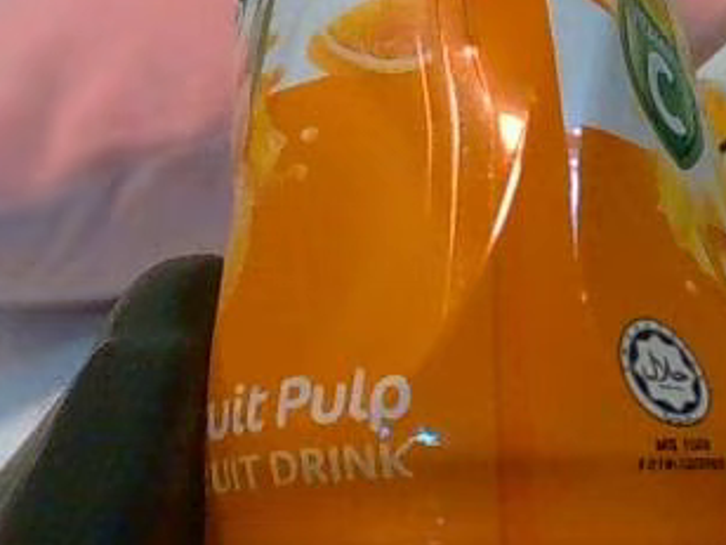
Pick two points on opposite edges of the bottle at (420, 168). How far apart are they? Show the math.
Physical span ≈ 4.0 cm
Edge pixels: (239, 168), (715, 168)
Span in pixels = 715 - 239 = 476 px
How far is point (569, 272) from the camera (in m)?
0.066
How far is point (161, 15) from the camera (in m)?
0.382
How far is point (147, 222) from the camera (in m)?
0.365
